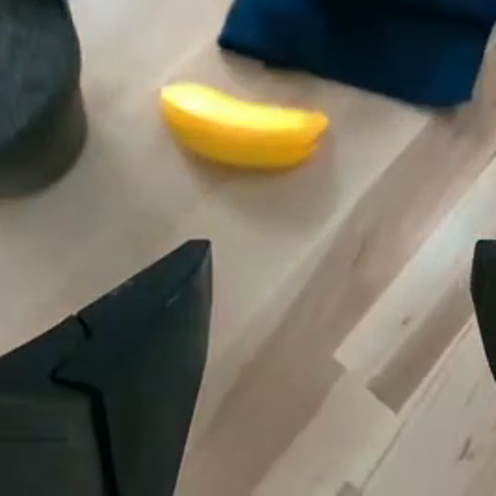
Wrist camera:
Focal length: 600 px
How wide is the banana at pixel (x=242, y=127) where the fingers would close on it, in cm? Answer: 3.7
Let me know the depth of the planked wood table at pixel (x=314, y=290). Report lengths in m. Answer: 0.333
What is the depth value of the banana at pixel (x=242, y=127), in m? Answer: 0.324
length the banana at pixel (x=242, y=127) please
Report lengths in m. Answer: 0.088
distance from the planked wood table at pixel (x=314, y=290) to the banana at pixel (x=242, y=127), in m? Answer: 0.098
